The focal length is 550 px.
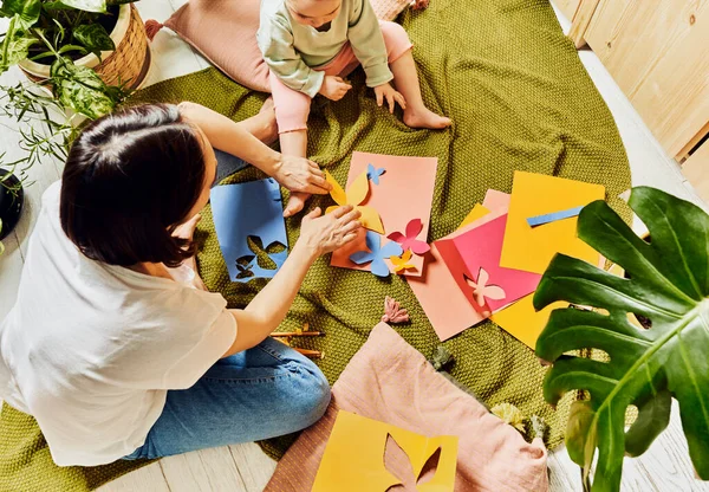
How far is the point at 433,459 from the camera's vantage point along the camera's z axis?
1020 mm

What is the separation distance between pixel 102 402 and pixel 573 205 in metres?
0.99

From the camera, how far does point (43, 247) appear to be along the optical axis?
0.79m

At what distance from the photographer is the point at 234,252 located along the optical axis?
3.99 feet

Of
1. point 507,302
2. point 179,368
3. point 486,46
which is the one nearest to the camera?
point 179,368

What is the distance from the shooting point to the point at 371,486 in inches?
39.9

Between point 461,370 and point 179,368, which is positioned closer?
point 179,368

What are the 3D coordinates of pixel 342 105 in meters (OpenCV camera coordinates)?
(-0.03, -0.34, 1.35)

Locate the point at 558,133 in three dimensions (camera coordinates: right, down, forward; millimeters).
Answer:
(474, -262, 1288)

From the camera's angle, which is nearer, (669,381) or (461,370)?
(669,381)

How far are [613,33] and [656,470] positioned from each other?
0.96 meters

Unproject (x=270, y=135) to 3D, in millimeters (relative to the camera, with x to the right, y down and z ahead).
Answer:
(-199, -260, 1305)

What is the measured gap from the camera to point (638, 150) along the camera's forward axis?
4.34 feet

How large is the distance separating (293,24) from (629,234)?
2.68ft

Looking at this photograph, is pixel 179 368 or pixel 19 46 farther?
pixel 19 46

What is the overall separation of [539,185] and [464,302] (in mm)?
322

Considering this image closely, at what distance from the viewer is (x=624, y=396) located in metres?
0.63

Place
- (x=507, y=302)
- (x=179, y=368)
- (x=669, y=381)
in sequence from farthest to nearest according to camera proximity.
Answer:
(x=507, y=302) > (x=179, y=368) > (x=669, y=381)

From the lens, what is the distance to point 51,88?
1.23 meters

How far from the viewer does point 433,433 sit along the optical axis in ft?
3.46

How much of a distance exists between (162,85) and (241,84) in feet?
0.66

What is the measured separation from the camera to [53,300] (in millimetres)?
748

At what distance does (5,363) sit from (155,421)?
257mm
